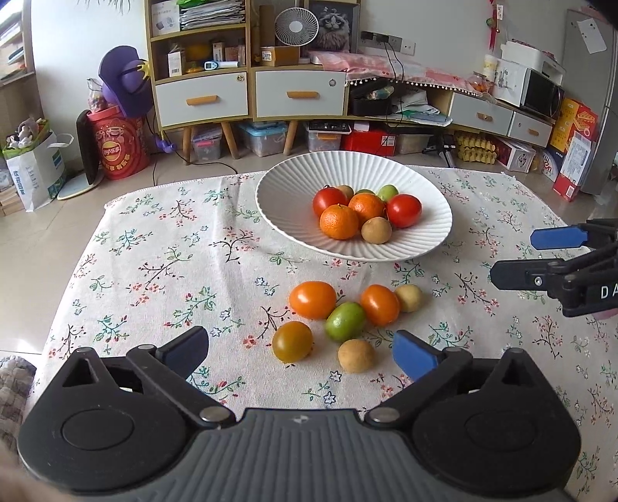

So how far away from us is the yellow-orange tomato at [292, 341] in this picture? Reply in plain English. The distance from the camera to the yellow-orange tomato at [292, 341] is 193 mm.
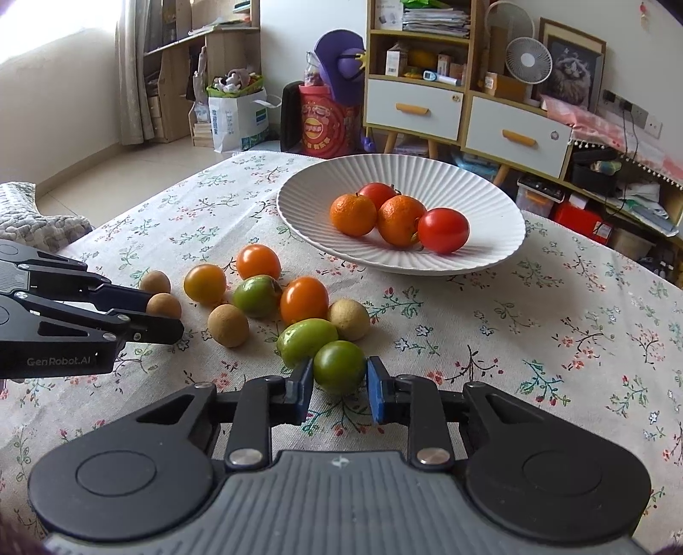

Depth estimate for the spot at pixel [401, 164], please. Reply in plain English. Measured from the camera, the spot at pixel [401, 164] is 324 mm away.
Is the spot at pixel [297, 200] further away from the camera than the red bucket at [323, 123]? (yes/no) No.
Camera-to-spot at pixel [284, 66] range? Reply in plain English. Relative to the camera, the spot at pixel [284, 66] sits at a depth of 1341 mm.
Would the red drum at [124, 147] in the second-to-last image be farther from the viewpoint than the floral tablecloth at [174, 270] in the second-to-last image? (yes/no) Yes.
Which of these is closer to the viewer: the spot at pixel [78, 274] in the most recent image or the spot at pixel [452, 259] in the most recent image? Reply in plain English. Checking the spot at pixel [78, 274] in the most recent image against the spot at pixel [452, 259] in the most recent image, the one with less depth is the spot at pixel [78, 274] in the most recent image.
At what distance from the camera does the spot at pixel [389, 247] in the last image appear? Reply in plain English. Looking through the camera, the spot at pixel [389, 247] in the last image is about 253 mm away.
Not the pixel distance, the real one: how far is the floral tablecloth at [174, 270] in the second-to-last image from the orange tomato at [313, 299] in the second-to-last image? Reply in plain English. The segment joining the floral tablecloth at [174, 270] in the second-to-last image and the orange tomato at [313, 299] in the second-to-last image has a length of 143 mm.
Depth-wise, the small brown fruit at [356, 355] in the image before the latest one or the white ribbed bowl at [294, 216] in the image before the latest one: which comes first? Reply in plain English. Of the small brown fruit at [356, 355] in the image before the latest one and the white ribbed bowl at [294, 216] in the image before the latest one, nearest the camera position is the small brown fruit.
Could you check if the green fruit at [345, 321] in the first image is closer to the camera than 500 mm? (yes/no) Yes.
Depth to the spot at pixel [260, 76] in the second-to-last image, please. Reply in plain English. The camera depth at the spot at pixel [260, 76] in the second-to-last image is 902 mm.
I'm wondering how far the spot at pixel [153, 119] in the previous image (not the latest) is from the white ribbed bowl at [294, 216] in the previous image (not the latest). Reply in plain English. The 3D distance between the white ribbed bowl at [294, 216] in the previous image (not the latest) and the spot at pixel [153, 119] in the previous image (not the latest) comes to 1193 mm.
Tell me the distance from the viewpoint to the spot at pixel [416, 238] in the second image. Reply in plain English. The spot at pixel [416, 238] in the second image has a depth from the camera of 237 mm.
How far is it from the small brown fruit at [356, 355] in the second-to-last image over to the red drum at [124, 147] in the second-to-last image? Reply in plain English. The 3D distance between the small brown fruit at [356, 355] in the second-to-last image and the red drum at [124, 147] in the second-to-last image comes to 1272 mm.
